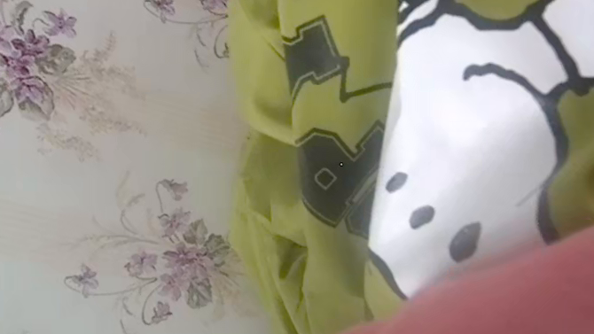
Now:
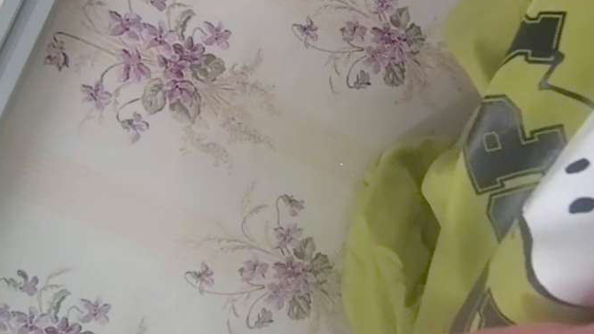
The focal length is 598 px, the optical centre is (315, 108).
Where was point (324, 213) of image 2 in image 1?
[210, 193]
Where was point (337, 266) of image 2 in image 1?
[233, 246]
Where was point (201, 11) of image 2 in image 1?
[38, 0]
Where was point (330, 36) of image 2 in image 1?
[188, 8]
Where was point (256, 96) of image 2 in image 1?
[115, 81]
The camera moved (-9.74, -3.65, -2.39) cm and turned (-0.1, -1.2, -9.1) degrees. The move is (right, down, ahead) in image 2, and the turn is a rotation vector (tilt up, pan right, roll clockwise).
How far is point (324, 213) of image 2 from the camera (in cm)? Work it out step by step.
Match in image 1: (210, 193)
Lens distortion: small
Corrected for the turn = (210, 193) rotated by (0.1, 1.2, 9.1) degrees = (211, 175)
Parallax in x = 211 − 324 = -113 px
Pixels from centre = 211 − 315 = -104 px
Depth = (focal length × move right − pixels from centre × move ahead) ÷ parallax = (598 × (-9.74) − (-104) × (-2.39)) ÷ (-113) = (-5824.52 − 248.56) ÷ (-113) = -6073.08 ÷ (-113) = 53.7 cm
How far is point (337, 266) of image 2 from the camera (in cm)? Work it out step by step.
Match in image 1: (233, 246)
Lens distortion: small, but non-square pixels can throw off triangulation
Depth by eye ≈ 55.1 cm
